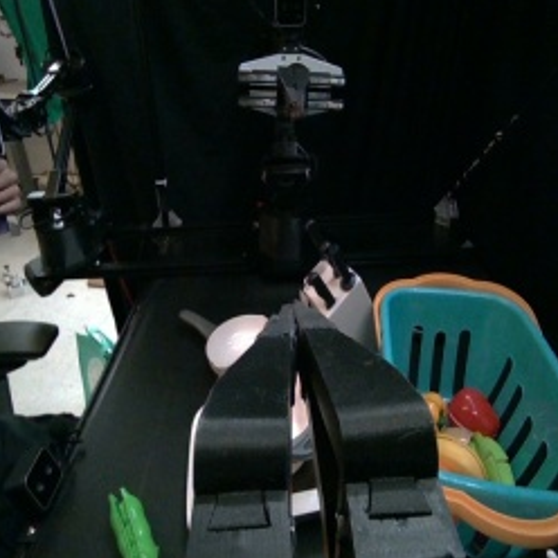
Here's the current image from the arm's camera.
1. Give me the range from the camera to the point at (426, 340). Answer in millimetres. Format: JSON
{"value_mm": 512}
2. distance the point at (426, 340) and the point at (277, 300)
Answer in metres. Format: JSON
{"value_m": 0.295}
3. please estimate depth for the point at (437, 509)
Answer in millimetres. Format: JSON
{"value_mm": 68}
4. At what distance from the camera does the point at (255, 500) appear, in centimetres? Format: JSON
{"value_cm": 7.0}
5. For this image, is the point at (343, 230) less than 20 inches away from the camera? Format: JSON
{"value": false}
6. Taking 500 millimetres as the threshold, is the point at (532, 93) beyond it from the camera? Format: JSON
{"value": true}
